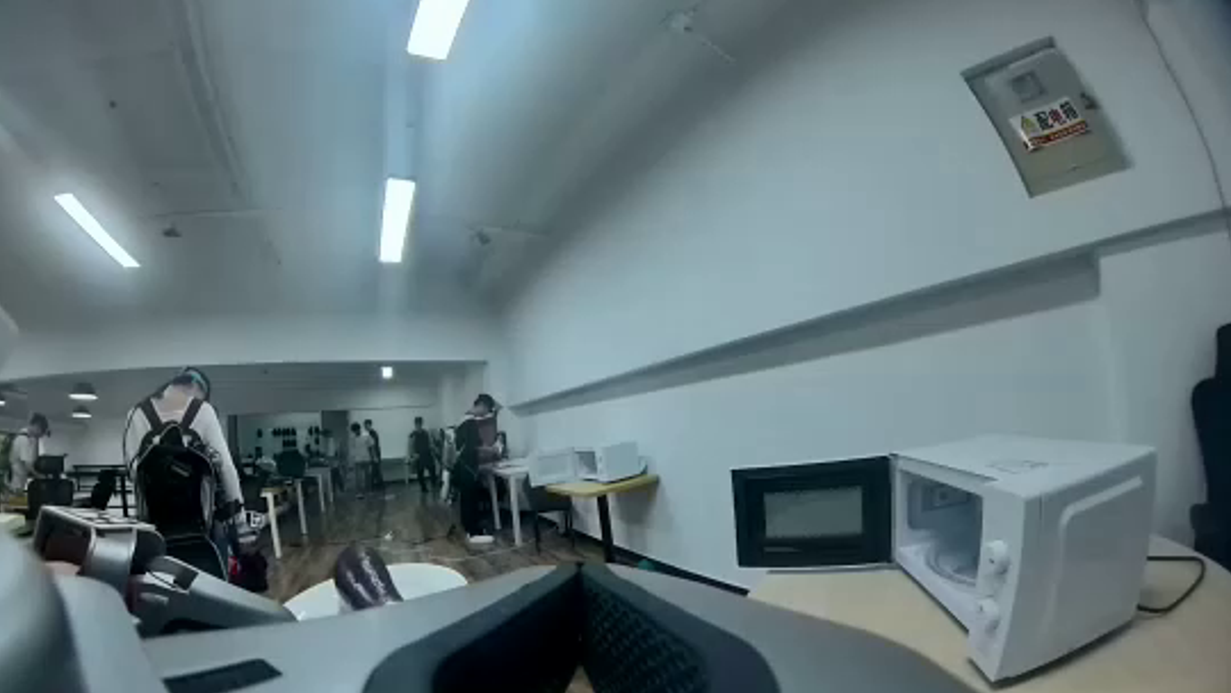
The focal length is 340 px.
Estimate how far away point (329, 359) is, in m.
3.784
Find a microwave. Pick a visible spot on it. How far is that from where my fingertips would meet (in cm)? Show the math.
Where the fingertips would meet: at (558, 556), depth: about 10.7 cm
Microwave: at (602, 463), depth: about 230.3 cm
Ahead = object depth - fingertip depth = 230.3 - 10.7 = 219.6 cm
Right of the fingertips: about 16.6 cm
Down from the fingertips: about 41.9 cm
Distance = sqrt(ahead^2 + right^2 + down^2) = sqrt(219.6^2 + 16.6^2 + 41.9^2) = 224.2 cm
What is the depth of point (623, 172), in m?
2.299
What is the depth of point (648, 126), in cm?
202.7
